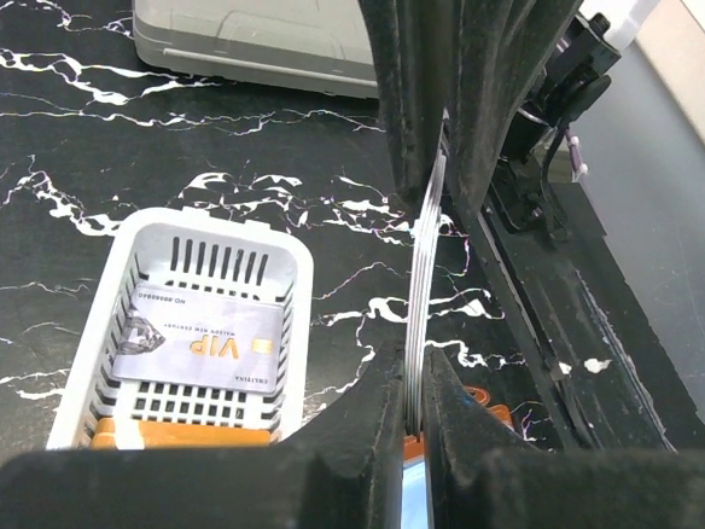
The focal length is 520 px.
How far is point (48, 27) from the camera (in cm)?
36.8
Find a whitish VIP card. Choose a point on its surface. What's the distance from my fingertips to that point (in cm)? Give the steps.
Where the fingertips would meet: pixel (411, 357), depth ≈ 14.9 cm
Whitish VIP card: pixel (200, 341), depth ≈ 29.9 cm
Ahead = object depth − fingertip depth = 29.9 − 14.9 = 15.0 cm
Right of the fingertips ≈ -12.4 cm
Down from the fingertips ≈ 0.9 cm
Distance = √(ahead² + right² + down²) = √(15.0² + (-12.4)² + 0.9²) = 19.5 cm
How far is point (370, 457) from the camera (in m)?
0.068
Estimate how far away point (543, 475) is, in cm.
3.3
